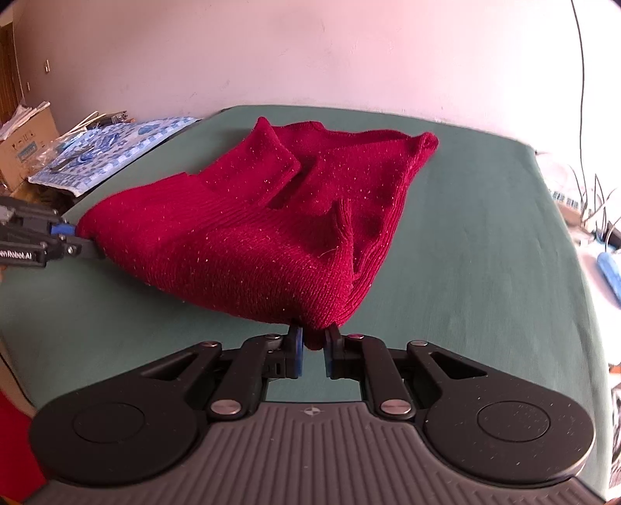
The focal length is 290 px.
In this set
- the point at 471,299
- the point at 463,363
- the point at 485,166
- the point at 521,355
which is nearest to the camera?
the point at 463,363

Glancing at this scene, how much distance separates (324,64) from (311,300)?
628mm

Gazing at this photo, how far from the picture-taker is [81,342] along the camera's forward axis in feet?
0.666

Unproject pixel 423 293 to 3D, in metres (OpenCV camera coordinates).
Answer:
(0.093, 0.032, 0.237)

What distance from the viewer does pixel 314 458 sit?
0.137 ft

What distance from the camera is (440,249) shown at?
0.273 m

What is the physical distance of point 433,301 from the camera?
230mm

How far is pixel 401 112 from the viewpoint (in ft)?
1.880

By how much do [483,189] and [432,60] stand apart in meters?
0.334

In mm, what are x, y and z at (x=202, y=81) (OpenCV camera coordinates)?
(-327, -507, 687)

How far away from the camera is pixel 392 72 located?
1.702 ft

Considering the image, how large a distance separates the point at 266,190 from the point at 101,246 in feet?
0.664

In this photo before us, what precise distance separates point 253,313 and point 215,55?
785 mm

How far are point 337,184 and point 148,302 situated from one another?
244mm

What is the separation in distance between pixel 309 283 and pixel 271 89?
0.682 meters

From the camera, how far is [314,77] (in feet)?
1.942

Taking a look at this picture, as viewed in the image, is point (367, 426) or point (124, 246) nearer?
point (367, 426)

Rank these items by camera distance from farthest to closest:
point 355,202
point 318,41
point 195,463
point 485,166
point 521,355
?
point 318,41, point 485,166, point 355,202, point 521,355, point 195,463

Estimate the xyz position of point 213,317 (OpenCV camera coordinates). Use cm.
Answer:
(-8.4, 5.1, 22.7)

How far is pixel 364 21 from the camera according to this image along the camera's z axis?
45.9 centimetres

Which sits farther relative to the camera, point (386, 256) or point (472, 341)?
point (386, 256)

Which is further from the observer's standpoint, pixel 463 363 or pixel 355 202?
pixel 355 202

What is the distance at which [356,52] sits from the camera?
0.516 meters
